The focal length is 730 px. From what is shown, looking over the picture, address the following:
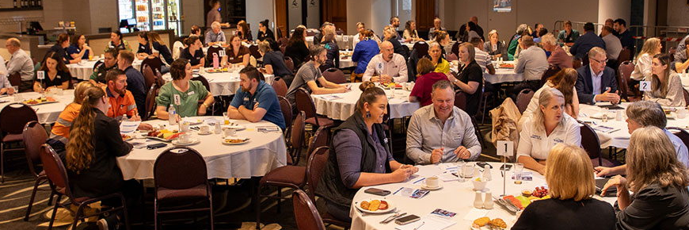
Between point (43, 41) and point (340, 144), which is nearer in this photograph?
point (340, 144)

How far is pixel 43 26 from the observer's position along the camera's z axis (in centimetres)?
2082

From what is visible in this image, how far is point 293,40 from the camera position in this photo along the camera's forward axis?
12192mm

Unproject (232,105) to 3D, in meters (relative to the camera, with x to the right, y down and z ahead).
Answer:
(-1.10, -0.09, 7.22)

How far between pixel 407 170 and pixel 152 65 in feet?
26.6

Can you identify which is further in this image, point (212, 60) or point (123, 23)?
point (123, 23)

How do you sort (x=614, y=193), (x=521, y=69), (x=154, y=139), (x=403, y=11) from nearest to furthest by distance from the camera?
(x=614, y=193) < (x=154, y=139) < (x=521, y=69) < (x=403, y=11)

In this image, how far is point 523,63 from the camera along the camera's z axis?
35.2 feet

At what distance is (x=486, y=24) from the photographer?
70.7 ft

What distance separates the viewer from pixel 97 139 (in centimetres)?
565

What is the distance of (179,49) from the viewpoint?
14037 millimetres

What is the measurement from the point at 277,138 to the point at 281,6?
17666 mm

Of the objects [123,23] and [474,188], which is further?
[123,23]

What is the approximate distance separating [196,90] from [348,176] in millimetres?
3508

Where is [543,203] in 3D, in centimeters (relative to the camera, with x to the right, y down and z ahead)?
(92, 41, 336)

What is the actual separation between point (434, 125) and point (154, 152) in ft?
7.40

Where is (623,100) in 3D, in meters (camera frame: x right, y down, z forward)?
(3.38, -0.18, 8.81)

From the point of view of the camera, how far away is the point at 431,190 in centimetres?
459

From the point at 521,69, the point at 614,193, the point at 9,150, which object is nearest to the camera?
the point at 614,193

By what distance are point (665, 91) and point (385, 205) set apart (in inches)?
183

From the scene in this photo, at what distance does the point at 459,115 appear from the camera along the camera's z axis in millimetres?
5716

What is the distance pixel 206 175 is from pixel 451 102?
1.96 meters

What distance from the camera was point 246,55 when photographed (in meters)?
12.0
